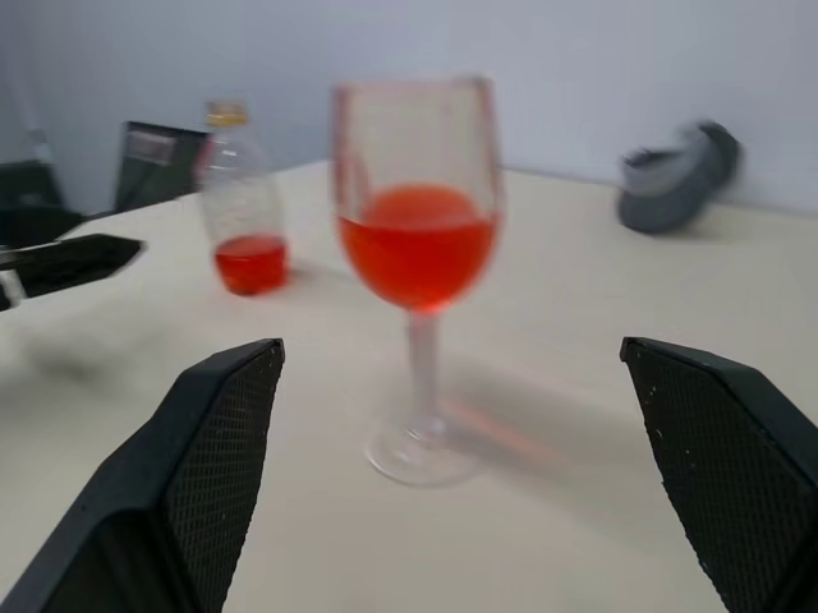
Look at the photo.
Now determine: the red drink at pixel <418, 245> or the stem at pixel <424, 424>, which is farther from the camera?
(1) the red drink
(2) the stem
2

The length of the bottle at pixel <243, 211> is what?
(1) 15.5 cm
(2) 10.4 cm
1

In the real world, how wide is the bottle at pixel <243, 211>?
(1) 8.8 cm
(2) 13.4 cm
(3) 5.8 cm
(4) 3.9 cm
3

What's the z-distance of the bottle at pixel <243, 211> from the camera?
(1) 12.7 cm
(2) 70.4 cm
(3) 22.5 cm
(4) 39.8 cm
4

